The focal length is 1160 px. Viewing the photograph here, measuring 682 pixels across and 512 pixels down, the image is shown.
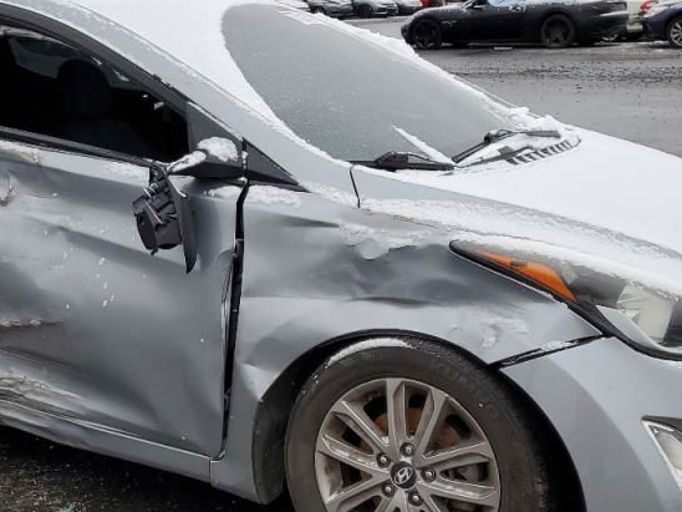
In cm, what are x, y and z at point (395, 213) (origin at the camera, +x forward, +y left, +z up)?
(301, -13, 11)

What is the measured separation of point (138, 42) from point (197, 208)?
598 mm

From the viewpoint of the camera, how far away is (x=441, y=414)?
116 inches

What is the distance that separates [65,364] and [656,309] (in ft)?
5.51

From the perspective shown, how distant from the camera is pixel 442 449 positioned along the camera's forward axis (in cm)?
296

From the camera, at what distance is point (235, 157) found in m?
3.12

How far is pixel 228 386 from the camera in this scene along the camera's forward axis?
3.16 meters

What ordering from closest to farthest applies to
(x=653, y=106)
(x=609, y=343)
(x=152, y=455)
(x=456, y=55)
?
(x=609, y=343)
(x=152, y=455)
(x=653, y=106)
(x=456, y=55)

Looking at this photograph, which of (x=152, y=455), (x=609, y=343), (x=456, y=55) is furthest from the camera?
(x=456, y=55)

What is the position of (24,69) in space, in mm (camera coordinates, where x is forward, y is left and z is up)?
(3624, 1004, 593)

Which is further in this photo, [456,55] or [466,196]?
[456,55]

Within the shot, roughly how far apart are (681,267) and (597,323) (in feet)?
1.05

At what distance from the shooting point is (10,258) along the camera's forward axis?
11.3 feet

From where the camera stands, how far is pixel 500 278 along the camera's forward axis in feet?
9.43

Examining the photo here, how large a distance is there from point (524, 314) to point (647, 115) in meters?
11.1

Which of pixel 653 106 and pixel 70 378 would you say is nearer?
pixel 70 378

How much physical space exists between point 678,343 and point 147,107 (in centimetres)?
160

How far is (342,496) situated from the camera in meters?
3.10

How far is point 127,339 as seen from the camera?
328 centimetres

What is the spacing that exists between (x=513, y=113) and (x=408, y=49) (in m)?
0.69

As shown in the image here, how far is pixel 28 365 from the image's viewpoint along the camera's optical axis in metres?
3.49

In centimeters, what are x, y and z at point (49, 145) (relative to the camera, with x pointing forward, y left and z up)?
(344, 88, 33)
